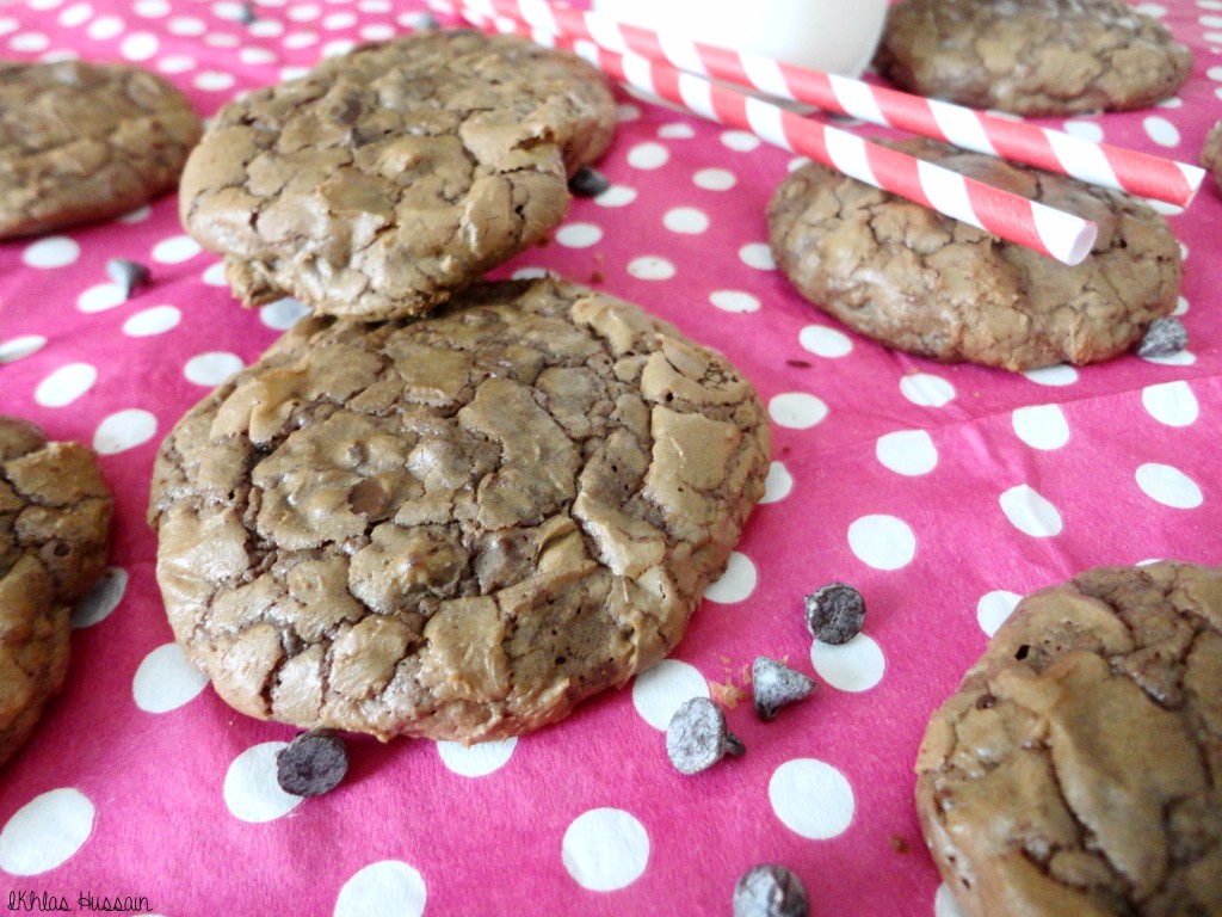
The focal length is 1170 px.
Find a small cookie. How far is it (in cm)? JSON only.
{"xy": [452, 510], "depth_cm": 12.1}
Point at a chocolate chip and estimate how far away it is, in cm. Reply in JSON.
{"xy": [699, 736], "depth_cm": 11.5}
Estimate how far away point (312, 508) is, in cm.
12.2
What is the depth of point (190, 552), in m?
0.122
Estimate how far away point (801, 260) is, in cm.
16.4
